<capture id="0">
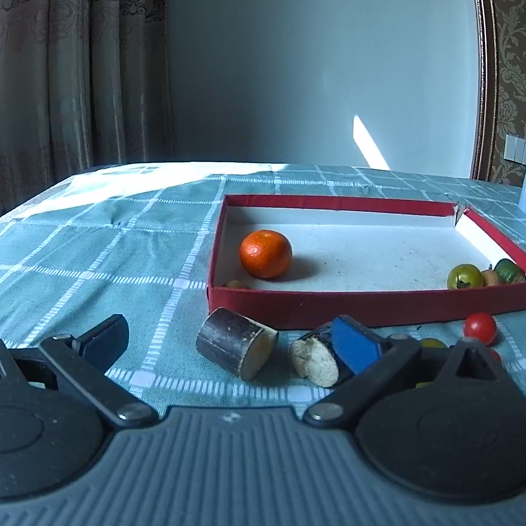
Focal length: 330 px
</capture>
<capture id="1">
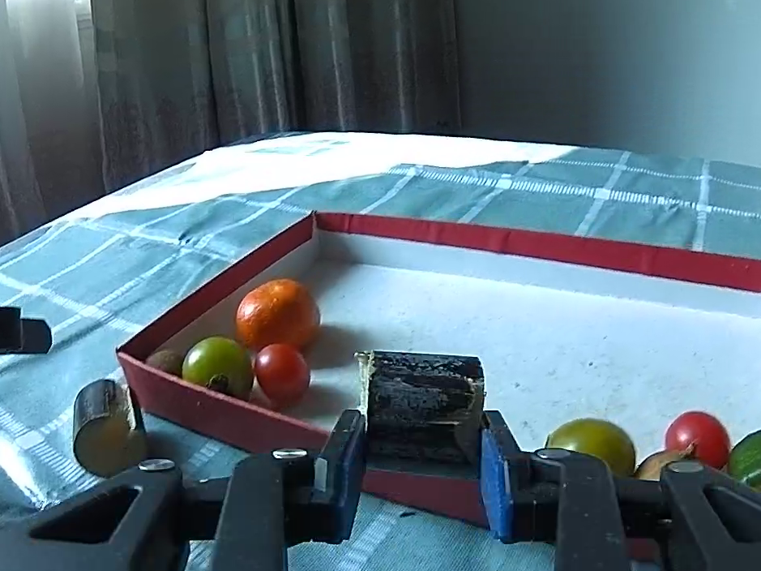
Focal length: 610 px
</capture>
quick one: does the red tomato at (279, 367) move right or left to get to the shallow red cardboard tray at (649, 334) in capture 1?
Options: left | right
right

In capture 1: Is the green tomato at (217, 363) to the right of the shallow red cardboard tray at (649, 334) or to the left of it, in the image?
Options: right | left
left

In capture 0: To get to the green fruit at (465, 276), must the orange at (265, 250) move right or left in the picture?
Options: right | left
right

